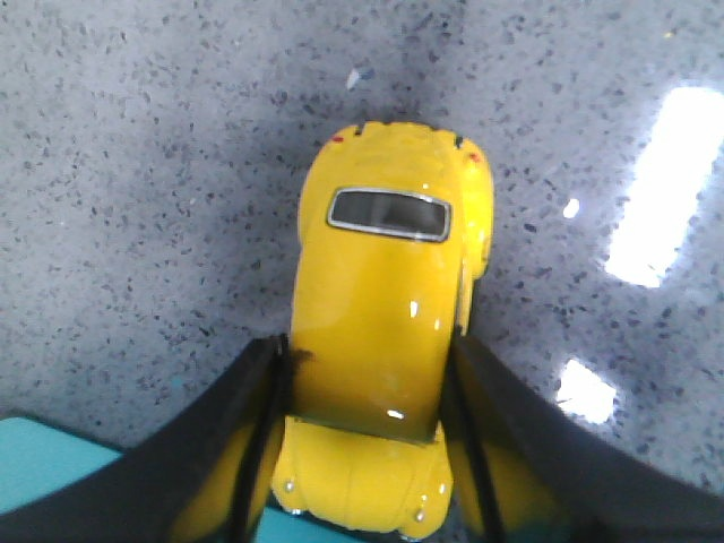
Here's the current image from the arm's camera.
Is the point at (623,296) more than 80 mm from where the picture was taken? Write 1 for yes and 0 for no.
1

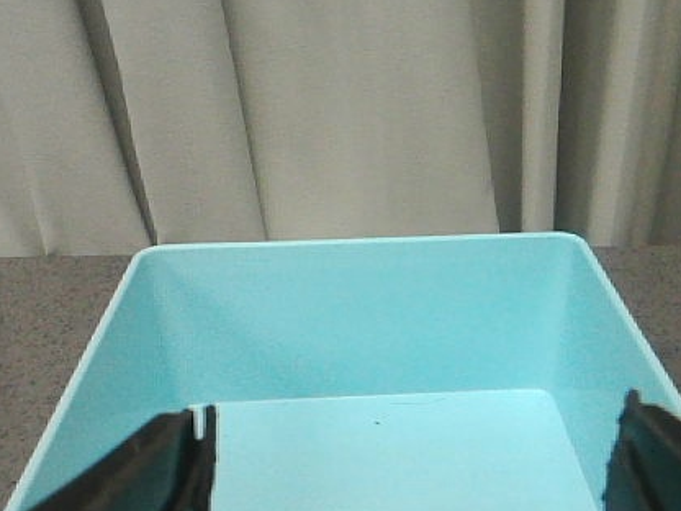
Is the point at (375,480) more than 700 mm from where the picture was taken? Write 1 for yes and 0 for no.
0

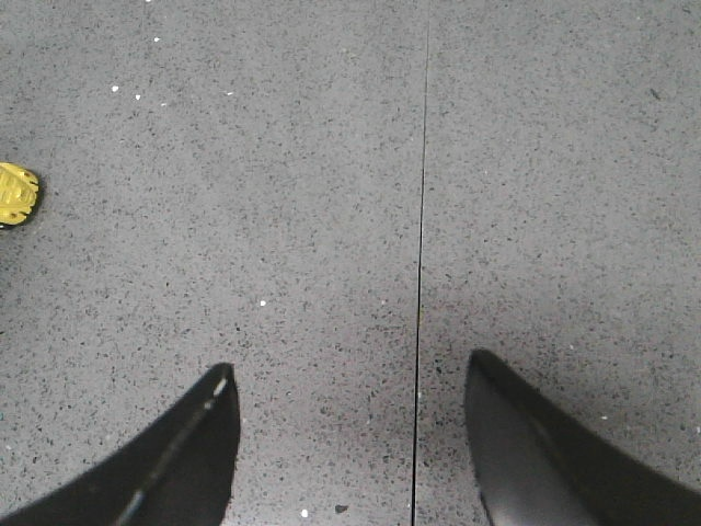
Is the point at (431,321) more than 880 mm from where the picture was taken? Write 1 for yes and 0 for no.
0

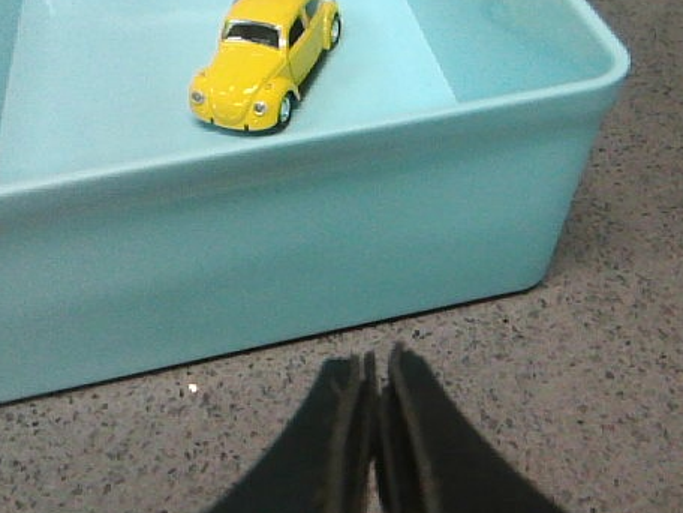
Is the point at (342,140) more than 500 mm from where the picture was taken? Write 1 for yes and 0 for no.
0

